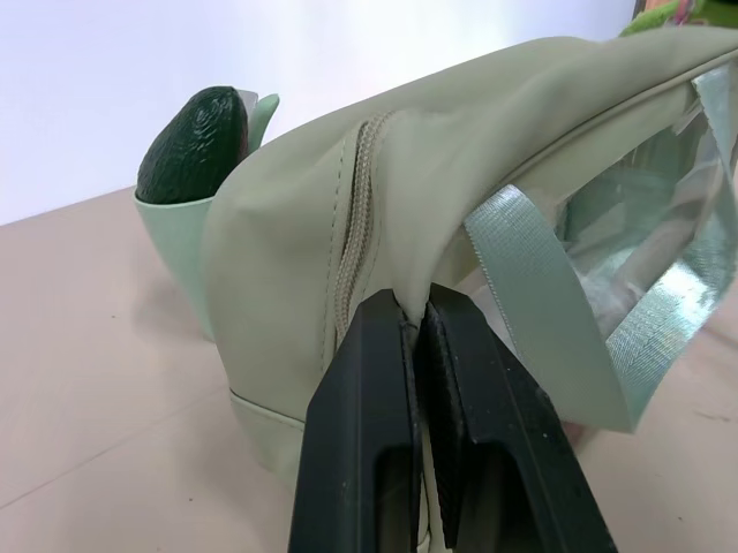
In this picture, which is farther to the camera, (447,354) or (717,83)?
(717,83)

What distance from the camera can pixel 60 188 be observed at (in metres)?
0.52

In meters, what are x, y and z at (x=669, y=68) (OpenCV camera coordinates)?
(0.081, -0.057, 0.124)

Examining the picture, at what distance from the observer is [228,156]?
23.6cm

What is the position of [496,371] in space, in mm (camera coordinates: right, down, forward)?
(18, 14, 67)

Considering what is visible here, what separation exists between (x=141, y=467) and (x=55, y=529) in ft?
0.13

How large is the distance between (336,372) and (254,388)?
7.3 cm

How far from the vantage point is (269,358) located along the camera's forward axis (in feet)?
0.42

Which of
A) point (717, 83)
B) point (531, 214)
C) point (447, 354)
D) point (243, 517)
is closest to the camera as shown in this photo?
point (447, 354)

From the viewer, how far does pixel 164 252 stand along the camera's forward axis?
0.25 metres

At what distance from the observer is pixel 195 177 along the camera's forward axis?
0.23 m

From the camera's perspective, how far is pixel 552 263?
103 millimetres

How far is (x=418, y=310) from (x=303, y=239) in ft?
0.12

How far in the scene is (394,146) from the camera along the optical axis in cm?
10.0

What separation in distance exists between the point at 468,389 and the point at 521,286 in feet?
0.15

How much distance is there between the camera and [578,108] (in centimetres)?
11.1

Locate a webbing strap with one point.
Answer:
(555, 300)

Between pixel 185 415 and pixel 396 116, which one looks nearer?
pixel 396 116
